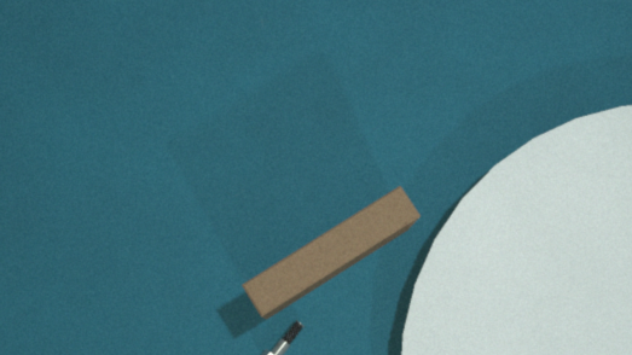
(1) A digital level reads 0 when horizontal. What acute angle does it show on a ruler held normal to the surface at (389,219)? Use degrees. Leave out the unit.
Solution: 90
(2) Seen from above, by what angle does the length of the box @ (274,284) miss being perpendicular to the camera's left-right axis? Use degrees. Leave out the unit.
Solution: 54
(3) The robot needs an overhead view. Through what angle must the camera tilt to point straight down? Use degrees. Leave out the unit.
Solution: 12
